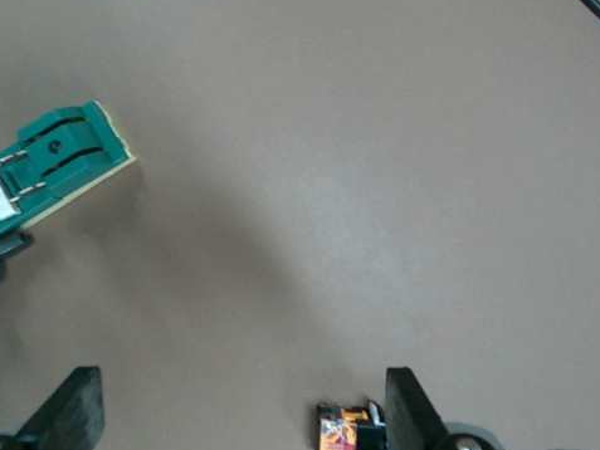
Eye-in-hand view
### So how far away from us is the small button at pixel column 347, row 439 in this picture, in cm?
32.0 cm.

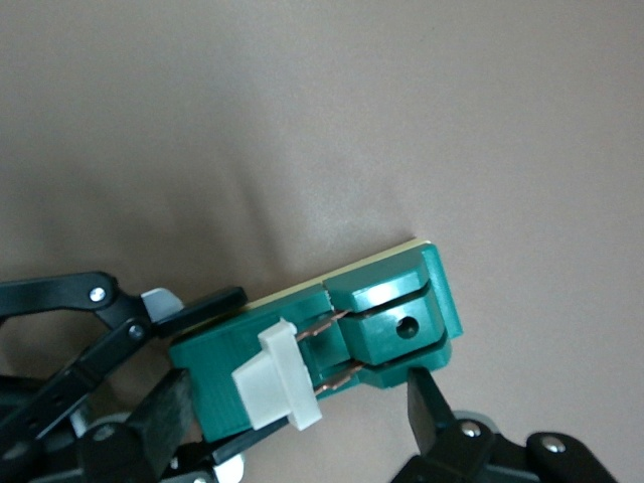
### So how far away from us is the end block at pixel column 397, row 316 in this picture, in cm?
14.6 cm.

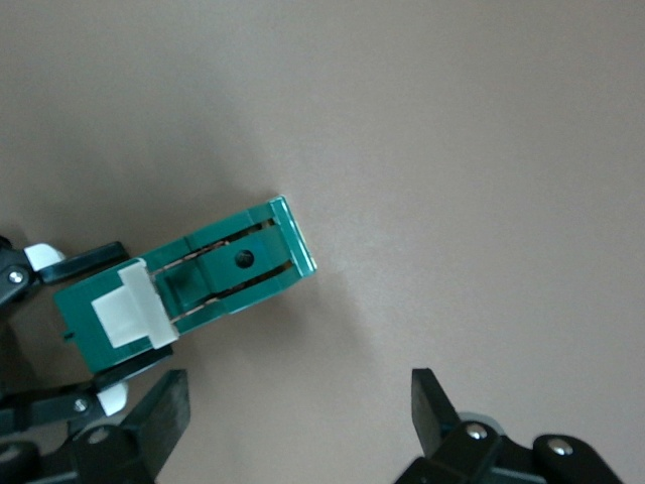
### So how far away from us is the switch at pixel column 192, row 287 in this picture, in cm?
18.7 cm.

